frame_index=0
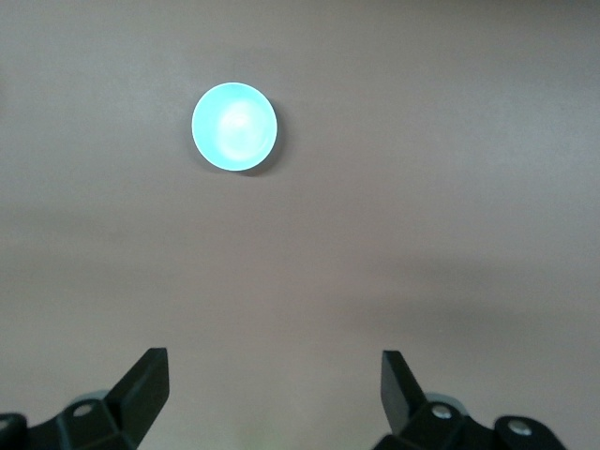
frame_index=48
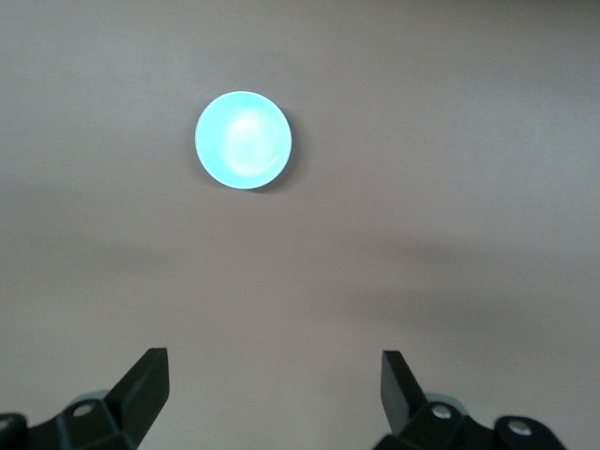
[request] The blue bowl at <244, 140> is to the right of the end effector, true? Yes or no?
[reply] No.
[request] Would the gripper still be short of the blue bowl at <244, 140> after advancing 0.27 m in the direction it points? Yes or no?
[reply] Yes.
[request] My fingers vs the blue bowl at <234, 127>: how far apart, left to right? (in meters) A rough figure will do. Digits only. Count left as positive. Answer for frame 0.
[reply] 0.09
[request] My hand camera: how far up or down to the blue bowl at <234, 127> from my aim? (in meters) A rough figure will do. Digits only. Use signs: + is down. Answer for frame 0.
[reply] -0.16
